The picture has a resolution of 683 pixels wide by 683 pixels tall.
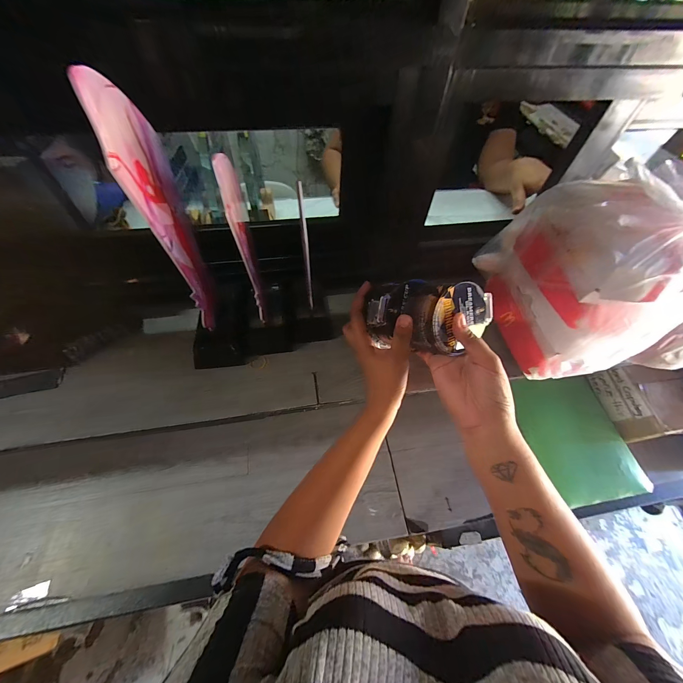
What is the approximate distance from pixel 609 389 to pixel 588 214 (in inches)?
21.55

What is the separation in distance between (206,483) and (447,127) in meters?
0.725

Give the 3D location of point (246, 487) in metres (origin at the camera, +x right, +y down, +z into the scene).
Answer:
(-0.197, 0.304, 0.599)

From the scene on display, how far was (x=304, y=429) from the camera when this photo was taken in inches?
25.82

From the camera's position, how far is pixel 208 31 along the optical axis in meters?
0.285

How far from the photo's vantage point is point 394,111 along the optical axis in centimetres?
30.8

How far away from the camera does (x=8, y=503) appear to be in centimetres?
58.8

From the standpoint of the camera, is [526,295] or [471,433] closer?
[471,433]

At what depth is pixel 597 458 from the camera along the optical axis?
23.80 inches

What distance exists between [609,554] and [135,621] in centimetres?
190.0

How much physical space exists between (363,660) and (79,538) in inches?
25.15

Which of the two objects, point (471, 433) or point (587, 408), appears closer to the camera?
point (471, 433)

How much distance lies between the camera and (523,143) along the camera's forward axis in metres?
1.141

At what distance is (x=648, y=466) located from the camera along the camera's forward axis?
696 millimetres

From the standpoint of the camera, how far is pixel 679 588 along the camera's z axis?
44.36 inches

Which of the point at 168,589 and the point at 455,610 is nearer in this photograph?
the point at 455,610

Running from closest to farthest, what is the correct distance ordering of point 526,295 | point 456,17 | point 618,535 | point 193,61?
point 456,17, point 193,61, point 526,295, point 618,535

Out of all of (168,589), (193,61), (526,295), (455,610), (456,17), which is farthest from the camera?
(168,589)

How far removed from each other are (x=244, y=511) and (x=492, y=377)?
21.72 inches

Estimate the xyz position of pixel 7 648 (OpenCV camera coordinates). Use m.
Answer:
(-1.042, 0.956, 0.898)

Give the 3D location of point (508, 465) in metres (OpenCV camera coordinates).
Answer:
(0.159, 0.119, 0.275)

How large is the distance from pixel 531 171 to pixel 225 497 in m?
0.871

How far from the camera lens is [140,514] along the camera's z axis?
565 millimetres
